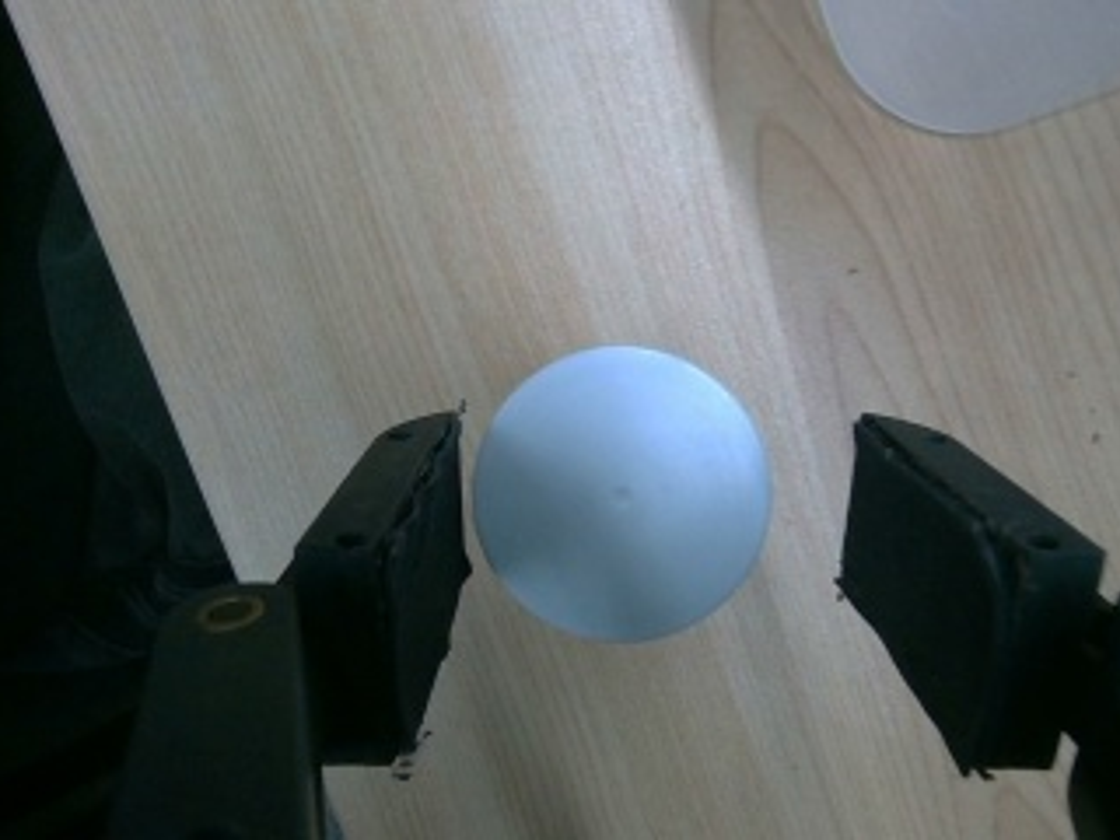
> Find the true width of the white ball @ [621, 477].
39 mm
> How far does the white ball @ [621, 477] lie from the point of view of this shot?
100 mm
